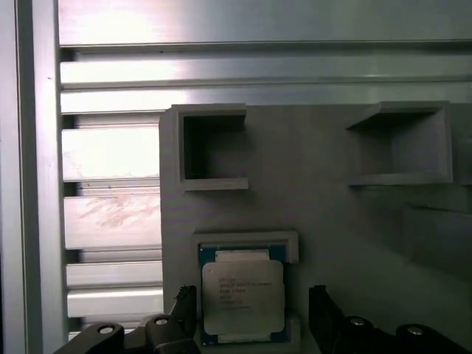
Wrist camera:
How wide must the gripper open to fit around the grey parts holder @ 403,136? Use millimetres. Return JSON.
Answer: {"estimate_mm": 47}
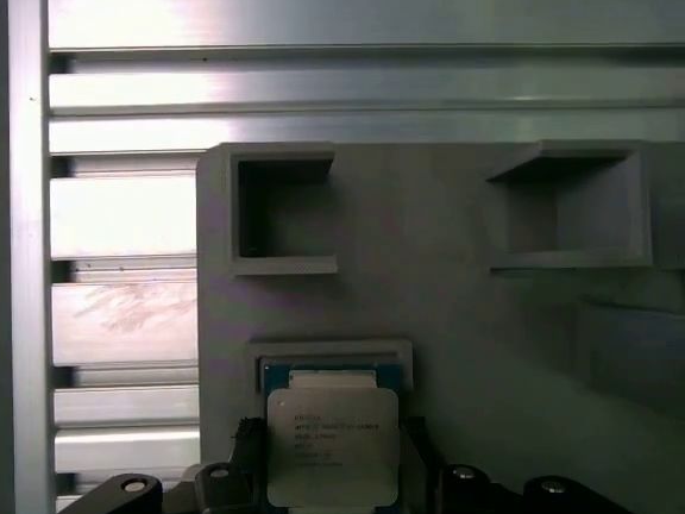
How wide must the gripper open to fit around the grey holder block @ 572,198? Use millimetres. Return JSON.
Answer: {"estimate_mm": 48}
